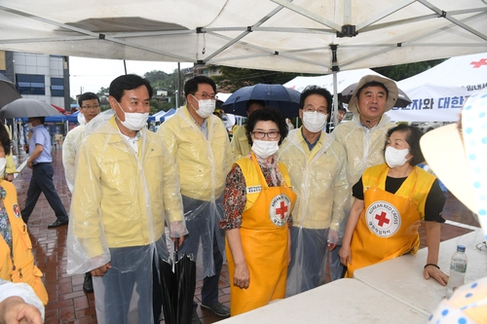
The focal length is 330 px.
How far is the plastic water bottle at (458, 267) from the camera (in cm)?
160.3
